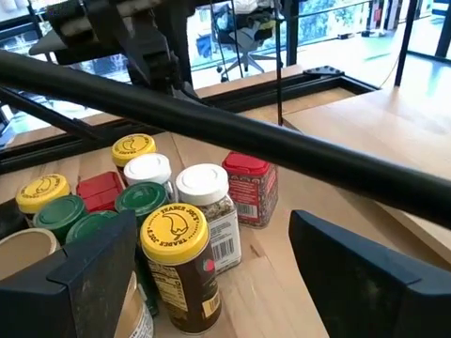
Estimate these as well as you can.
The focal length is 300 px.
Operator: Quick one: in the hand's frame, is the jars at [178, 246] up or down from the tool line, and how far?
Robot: It's 6.2cm down.
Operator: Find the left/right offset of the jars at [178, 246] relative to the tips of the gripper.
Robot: Close to 1.5cm to the left.
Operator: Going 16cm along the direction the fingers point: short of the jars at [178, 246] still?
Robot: No
